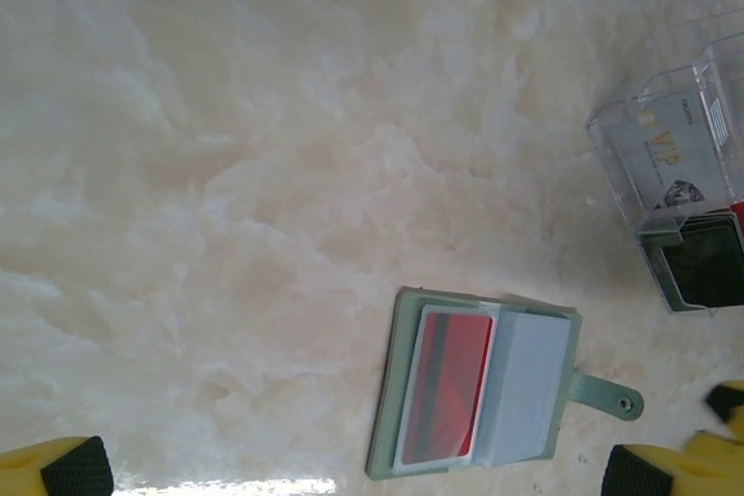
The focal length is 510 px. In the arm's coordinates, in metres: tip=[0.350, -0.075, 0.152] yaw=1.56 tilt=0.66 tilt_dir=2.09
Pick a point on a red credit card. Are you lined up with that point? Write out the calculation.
Red credit card: at (456, 341)
Where the gripper would land if it went straight down: (169, 325)
Gap right in the picture ≈ 0.152 m
Gap up in the picture ≈ -0.025 m
Picture right, in the arm's axes = (cos(yaw), sin(yaw)) = (cos(1.56), sin(1.56)) = (0.011, 1.000)
Picture up, in the arm's axes = (-sin(yaw), cos(yaw)) = (-1.000, 0.011)
Move = gap right × picture right + gap up × picture up = 0.152 × (0.011, 1.000) + (-0.025) × (-1.000, 0.011) = (0.027, 0.152) m
New position = tip + move = (0.350, -0.075) + (0.027, 0.152) = (0.377, 0.077) m
Distance to move = √(0.027² + 0.152²) = 0.154 m
Lined up (within 0.02 m)? 0.154 ≥ 0.02, so no
